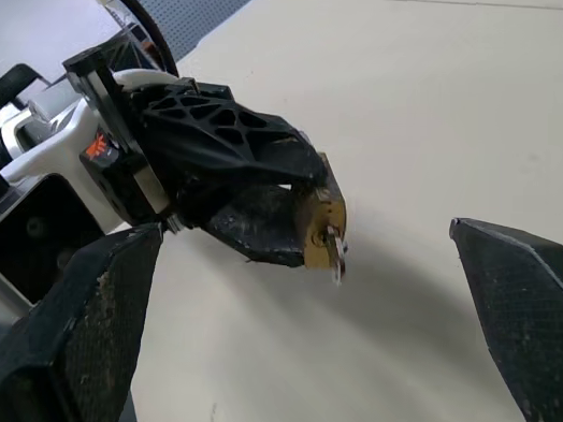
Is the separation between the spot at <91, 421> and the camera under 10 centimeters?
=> Yes
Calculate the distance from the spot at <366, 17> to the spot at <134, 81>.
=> About 32.0 centimeters
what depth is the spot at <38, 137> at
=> About 20.5 centimeters
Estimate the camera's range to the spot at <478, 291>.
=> About 9.2 centimeters
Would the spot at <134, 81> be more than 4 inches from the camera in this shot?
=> Yes
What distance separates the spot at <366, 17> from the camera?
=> About 41.0 centimeters
